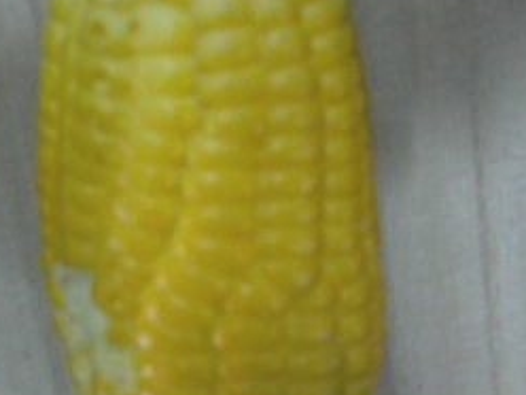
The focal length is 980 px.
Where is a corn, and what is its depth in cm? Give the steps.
Location: (217, 285)
Opposite edges: (41, 145), (364, 114)
Span in pixels = √((364 - 41)² + (145 - 114)²) = 324 px
Physical span ≈ 4.0 cm
Distance from the camera = focal length · physical span / span in pixels = 980 · 4.0 / 324 = 12.1 cm
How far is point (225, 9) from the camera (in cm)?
10.9
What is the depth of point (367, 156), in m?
0.120
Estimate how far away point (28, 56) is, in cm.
17.1
